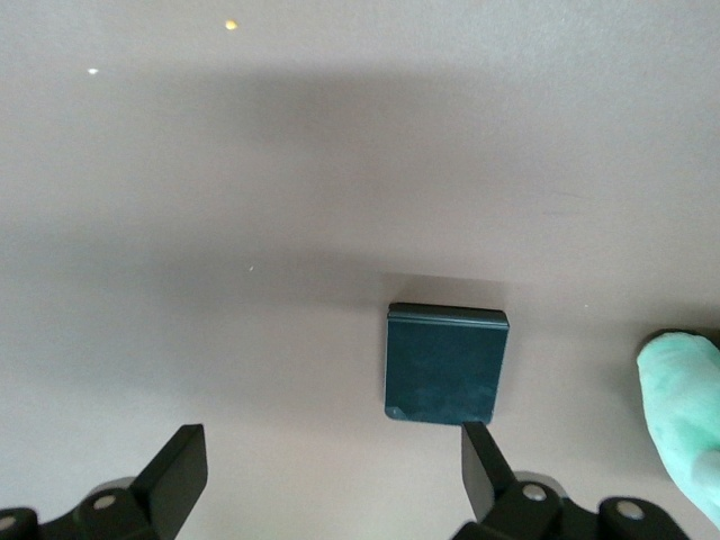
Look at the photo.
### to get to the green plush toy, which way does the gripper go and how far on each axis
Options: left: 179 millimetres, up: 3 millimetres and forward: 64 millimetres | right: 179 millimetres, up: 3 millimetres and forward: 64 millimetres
right: 179 millimetres, up: 3 millimetres and forward: 64 millimetres

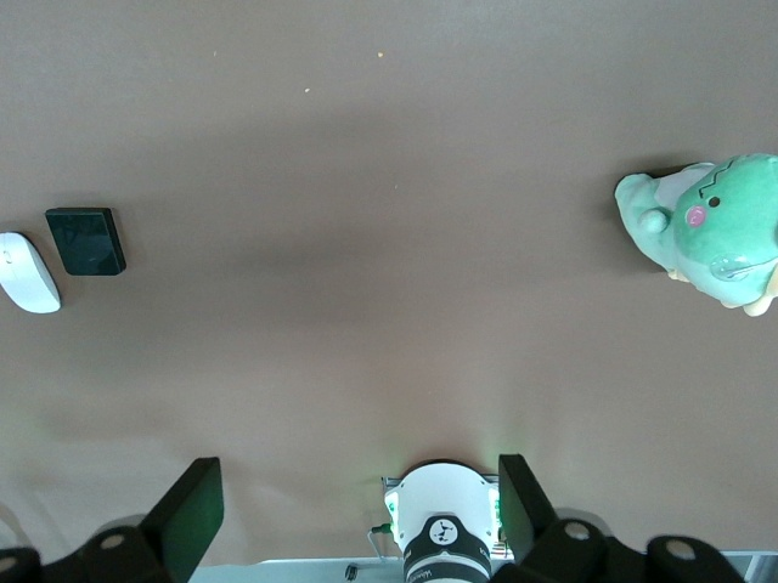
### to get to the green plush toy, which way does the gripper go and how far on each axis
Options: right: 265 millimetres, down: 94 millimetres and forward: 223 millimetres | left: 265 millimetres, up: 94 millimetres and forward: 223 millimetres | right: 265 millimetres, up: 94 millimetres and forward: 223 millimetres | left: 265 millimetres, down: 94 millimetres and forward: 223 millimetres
right: 265 millimetres, up: 94 millimetres and forward: 223 millimetres

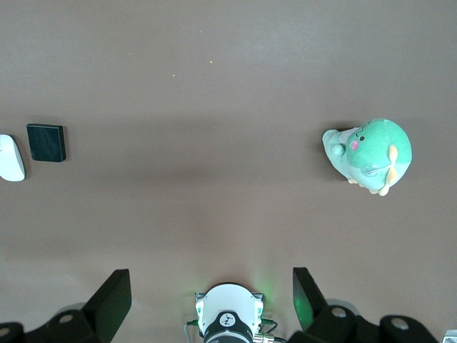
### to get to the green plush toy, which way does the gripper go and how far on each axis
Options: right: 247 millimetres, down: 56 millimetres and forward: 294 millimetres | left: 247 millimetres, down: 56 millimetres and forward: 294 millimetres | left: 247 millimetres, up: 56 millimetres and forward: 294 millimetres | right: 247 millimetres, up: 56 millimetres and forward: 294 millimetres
right: 247 millimetres, up: 56 millimetres and forward: 294 millimetres

